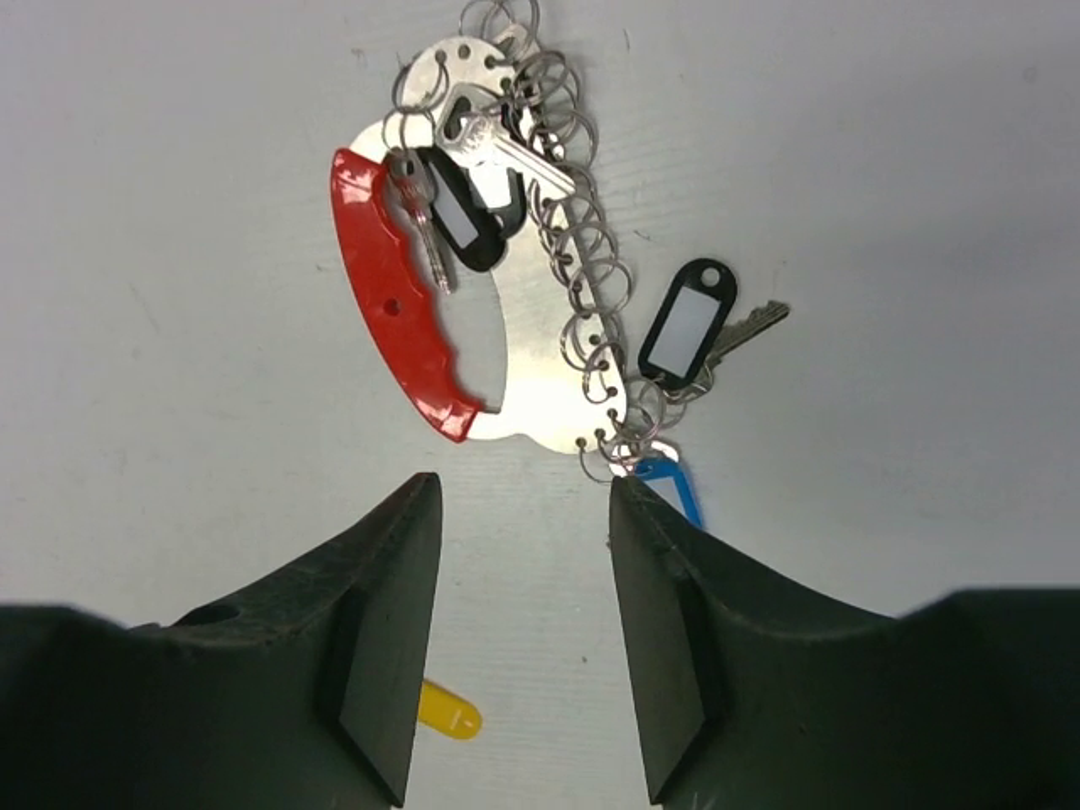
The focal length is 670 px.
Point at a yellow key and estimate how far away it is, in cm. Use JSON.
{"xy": [448, 712], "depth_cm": 31.5}
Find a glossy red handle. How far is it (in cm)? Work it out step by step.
Pixel: (392, 294)
Endpoints: (338, 150), (453, 439)
Size in the image = sqrt((453 - 338)^2 + (439 - 150)^2) = 311 px
Actual size: about 11.6 cm
Distance = focal length * actual size / size in the image = 670 * 11.6 / 311 = 25.0 cm
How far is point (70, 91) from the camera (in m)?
0.271
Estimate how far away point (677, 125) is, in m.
0.216
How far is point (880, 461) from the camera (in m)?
0.231
